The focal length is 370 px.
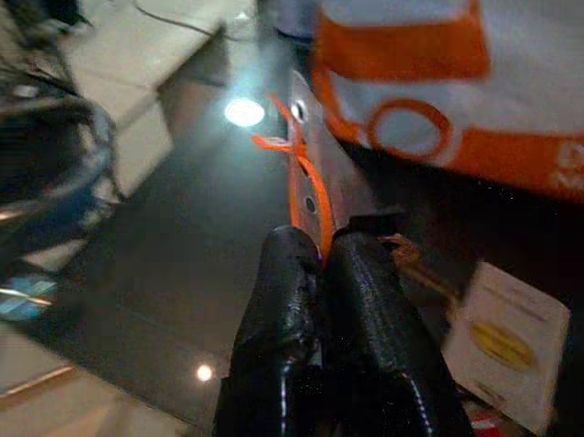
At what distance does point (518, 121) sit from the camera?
20.5 centimetres

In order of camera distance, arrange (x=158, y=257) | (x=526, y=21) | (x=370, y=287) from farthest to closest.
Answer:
(x=158, y=257)
(x=526, y=21)
(x=370, y=287)

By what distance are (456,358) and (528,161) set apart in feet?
0.408

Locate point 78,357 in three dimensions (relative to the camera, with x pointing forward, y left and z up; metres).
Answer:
(0.192, 0.111, -0.072)

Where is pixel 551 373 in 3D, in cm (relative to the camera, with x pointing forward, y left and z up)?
(18.4, -12.9, -7.7)

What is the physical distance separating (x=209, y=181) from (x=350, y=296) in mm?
212

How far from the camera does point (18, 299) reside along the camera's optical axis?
0.211 m

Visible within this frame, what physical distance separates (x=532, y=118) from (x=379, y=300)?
0.628 ft

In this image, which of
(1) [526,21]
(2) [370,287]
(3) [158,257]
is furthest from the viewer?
(3) [158,257]

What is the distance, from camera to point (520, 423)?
170 mm

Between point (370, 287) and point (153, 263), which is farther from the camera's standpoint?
point (153, 263)

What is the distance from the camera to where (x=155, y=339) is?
19.7cm

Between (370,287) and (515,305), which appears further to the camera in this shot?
(515,305)

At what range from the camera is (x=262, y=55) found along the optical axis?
36.2 cm

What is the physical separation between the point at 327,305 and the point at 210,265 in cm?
16.2

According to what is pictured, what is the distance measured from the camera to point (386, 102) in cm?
23.5

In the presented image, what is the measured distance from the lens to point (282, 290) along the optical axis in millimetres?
67

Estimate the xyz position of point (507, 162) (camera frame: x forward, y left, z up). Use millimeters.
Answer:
(225, -132, 35)

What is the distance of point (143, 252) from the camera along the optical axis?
0.753 ft

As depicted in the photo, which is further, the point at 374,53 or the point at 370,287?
the point at 374,53

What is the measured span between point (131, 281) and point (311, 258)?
174 millimetres

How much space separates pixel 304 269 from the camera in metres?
0.073

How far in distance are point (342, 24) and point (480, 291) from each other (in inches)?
7.03
